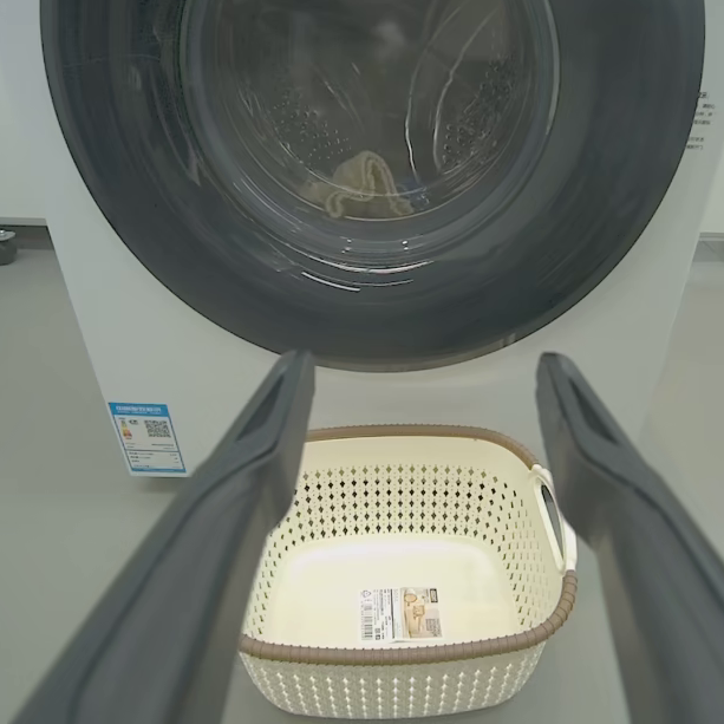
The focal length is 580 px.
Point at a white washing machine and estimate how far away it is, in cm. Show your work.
Location: (362, 90)
Edges: (32, 174), (712, 174)
Apparent size = 712 - 32 = 680 px
True size ≈ 58.3 cm
Distance = focal length × true size / apparent size = 580 × 58.3 / 680 = 49.7 cm
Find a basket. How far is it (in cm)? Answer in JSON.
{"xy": [415, 578], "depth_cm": 59.9}
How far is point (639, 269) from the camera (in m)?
0.535
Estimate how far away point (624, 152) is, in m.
0.440
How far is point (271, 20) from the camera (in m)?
0.472
